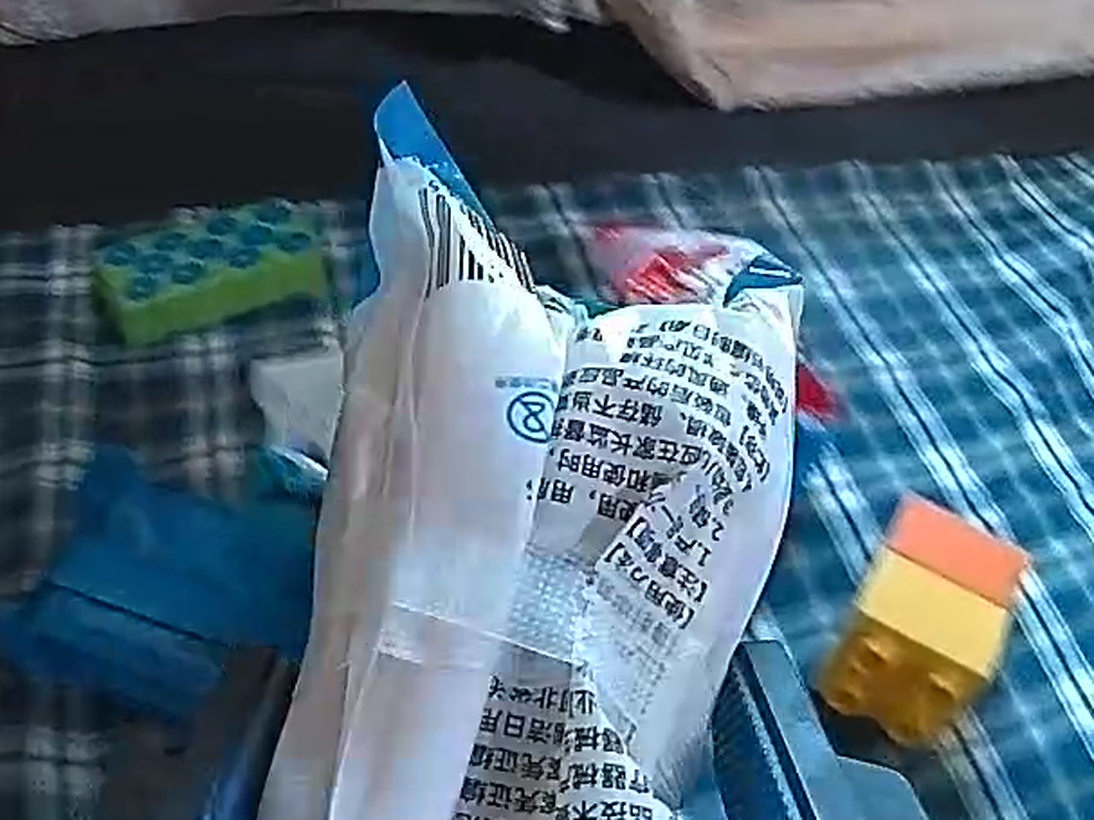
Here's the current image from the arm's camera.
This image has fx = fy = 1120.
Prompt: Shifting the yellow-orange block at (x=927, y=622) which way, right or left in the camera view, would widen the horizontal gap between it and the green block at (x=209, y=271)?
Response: right

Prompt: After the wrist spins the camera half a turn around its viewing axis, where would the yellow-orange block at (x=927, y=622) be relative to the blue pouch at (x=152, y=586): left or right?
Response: left

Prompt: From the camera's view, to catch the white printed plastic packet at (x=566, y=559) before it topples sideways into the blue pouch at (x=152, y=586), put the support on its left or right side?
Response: left

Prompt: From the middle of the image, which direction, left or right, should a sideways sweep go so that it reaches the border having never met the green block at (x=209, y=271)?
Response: right

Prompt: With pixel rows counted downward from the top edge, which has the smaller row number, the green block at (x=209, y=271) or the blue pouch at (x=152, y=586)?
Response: the green block

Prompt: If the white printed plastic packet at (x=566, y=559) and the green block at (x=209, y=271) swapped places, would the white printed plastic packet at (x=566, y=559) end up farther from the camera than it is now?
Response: yes

